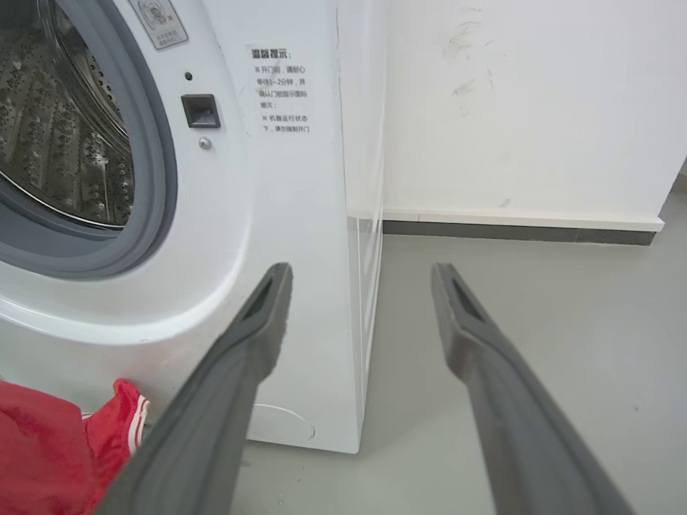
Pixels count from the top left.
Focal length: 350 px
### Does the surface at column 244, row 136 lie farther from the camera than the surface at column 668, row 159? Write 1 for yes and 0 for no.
0

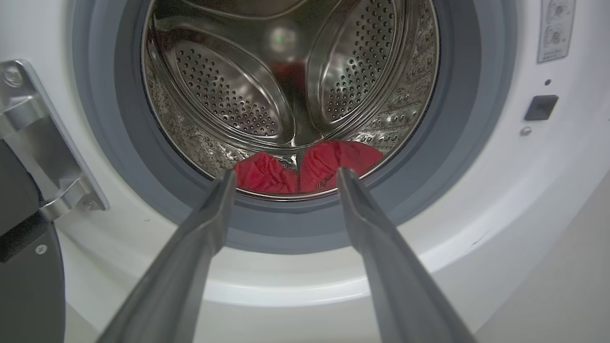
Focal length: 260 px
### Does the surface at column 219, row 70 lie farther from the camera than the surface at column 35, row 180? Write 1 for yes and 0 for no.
1

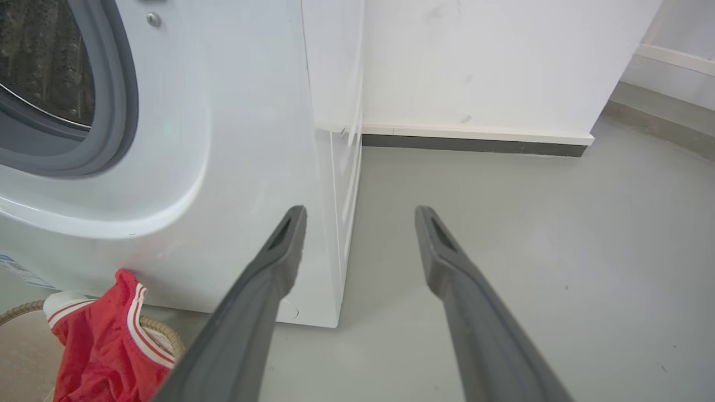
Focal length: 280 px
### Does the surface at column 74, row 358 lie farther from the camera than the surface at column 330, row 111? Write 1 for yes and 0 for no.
1

